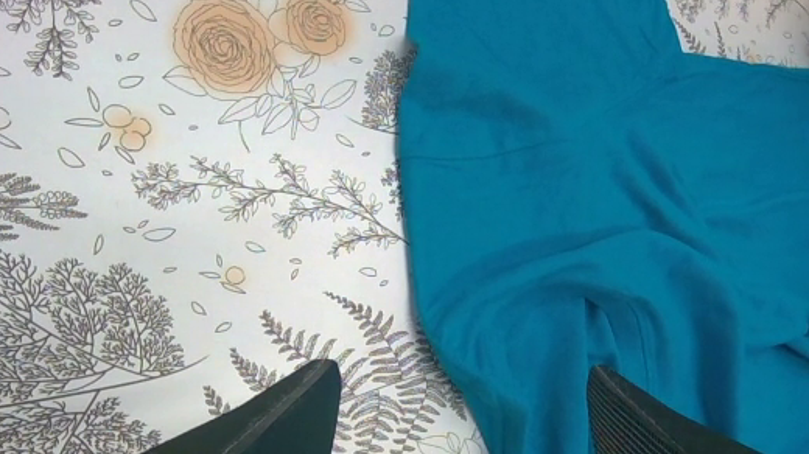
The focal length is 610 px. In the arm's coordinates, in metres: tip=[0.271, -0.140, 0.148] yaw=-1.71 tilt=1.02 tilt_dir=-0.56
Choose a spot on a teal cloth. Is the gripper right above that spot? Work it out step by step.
Teal cloth: at (713, 229)
Where the gripper would land: (287, 344)
Error right in the picture ≈ 0.279 m
Error up in the picture ≈ 0.069 m
Picture right, in the arm's axes = (cos(yaw), sin(yaw)) = (cos(-1.71), sin(-1.71)) = (-0.139, -0.990)
Picture up, in the arm's axes = (-sin(yaw), cos(yaw)) = (0.990, -0.139)
Move = error right × picture right + error up × picture up = 0.279 × (-0.139, -0.990) + 0.069 × (0.990, -0.139) = (0.030, -0.286) m
Target = tip + move = (0.271, -0.140) + (0.030, -0.286) = (0.301, -0.426) m
Distance to move = √(0.030² + (-0.286)²) = 0.288 m
Lined up (within 0.02 m)? 0.288 ≥ 0.02, so no
